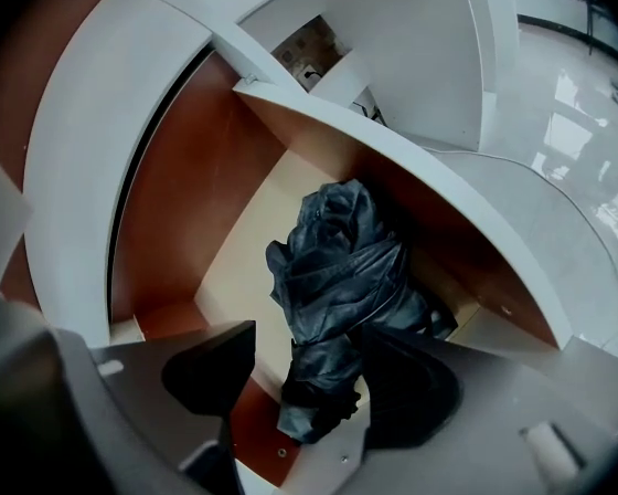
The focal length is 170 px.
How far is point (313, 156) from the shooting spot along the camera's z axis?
14.3 centimetres

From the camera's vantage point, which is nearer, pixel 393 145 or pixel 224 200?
pixel 393 145

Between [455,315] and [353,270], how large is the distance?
0.14 metres

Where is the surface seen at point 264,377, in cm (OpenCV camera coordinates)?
(-6.3, 18.2, 19.6)

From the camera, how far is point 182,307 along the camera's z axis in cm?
21.5

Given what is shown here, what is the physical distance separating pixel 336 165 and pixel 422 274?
0.420 feet

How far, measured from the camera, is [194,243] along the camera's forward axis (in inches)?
7.16

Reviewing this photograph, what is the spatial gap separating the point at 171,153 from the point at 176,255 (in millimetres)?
121

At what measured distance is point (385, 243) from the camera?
9.1cm

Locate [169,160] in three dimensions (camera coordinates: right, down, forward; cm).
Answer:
(-11.2, -6.9, 10.1)

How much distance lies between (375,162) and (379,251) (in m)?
0.05

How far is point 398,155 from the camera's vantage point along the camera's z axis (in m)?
0.06

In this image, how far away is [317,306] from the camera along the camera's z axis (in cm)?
10.2

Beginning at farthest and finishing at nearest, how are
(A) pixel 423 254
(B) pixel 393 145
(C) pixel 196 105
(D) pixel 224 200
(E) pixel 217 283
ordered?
1. (E) pixel 217 283
2. (D) pixel 224 200
3. (A) pixel 423 254
4. (C) pixel 196 105
5. (B) pixel 393 145

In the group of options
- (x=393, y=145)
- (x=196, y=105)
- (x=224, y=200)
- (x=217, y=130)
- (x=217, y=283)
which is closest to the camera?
(x=393, y=145)

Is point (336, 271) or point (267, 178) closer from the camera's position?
point (336, 271)

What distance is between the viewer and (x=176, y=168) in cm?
11.0

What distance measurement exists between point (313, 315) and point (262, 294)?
11.1 cm

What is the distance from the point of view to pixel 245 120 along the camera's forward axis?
0.411 feet

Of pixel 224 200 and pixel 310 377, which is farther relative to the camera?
pixel 224 200

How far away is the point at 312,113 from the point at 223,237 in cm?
19.0

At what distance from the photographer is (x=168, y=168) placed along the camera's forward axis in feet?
0.34

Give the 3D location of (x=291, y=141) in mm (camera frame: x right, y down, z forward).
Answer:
(-17, -102, 144)
